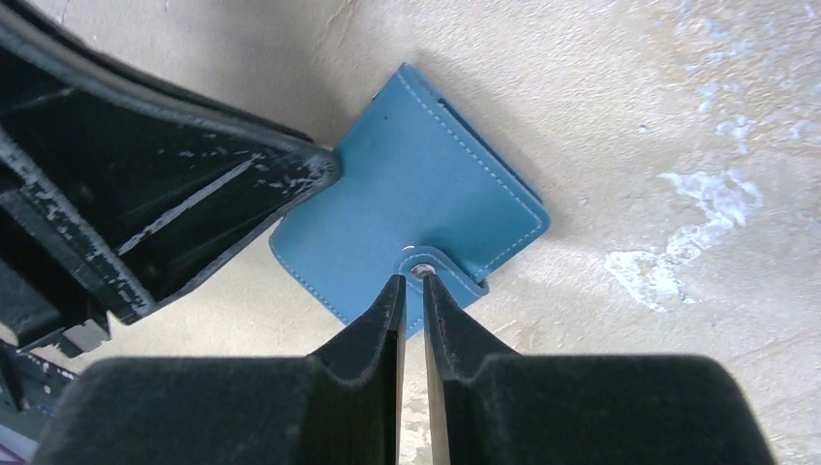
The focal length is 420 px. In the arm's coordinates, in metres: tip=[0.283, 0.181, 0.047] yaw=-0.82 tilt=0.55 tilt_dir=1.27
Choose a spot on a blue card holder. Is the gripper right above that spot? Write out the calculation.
Blue card holder: at (429, 203)
Where the gripper would land: (426, 262)
Gap right in the picture ≈ -0.001 m
Gap up in the picture ≈ 0.022 m
Picture right, in the arm's axes = (cos(yaw), sin(yaw)) = (cos(-0.82), sin(-0.82)) = (0.682, -0.731)
Picture up, in the arm's axes = (-sin(yaw), cos(yaw)) = (0.731, 0.682)
Move = gap right * picture right + gap up * picture up = -0.001 * (0.682, -0.731) + 0.022 * (0.731, 0.682) = (0.015, 0.016) m
New position = tip + move = (0.283, 0.181) + (0.015, 0.016) = (0.298, 0.197) m
Distance to move = sqrt(0.015^2 + 0.016^2) = 0.022 m
Lined up (within 0.02 m)? 0.022 >= 0.02, so no
